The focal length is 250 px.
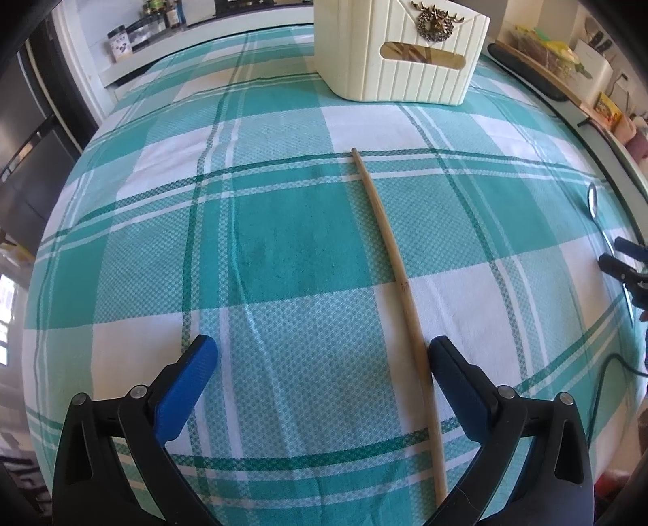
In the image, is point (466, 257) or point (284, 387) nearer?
point (284, 387)

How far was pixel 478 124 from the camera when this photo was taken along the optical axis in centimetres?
19.6

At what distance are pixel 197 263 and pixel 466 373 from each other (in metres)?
0.137

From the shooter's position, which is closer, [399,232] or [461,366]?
[461,366]

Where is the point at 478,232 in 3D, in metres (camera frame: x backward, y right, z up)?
(-0.134, 0.099, 0.022)

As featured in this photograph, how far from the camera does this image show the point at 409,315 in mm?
114

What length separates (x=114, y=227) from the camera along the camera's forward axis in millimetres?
138

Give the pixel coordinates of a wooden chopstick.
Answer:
(399, 278)

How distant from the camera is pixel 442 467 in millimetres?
80

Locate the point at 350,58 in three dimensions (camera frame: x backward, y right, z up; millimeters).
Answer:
(-156, 25, 179)

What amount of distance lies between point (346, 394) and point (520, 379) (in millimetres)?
100

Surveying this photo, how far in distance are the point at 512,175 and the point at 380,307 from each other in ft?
0.589

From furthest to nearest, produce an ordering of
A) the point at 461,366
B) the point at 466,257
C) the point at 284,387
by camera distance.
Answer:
the point at 466,257
the point at 284,387
the point at 461,366

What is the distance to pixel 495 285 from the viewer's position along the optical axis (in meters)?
0.120

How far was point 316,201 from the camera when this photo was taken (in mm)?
143

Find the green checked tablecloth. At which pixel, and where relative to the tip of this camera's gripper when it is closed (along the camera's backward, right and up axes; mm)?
[283, 242], offset (-1, -20, 48)

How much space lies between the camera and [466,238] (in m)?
0.133

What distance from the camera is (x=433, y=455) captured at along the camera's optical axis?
84 millimetres

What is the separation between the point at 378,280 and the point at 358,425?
7.1cm

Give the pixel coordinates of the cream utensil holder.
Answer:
(399, 53)
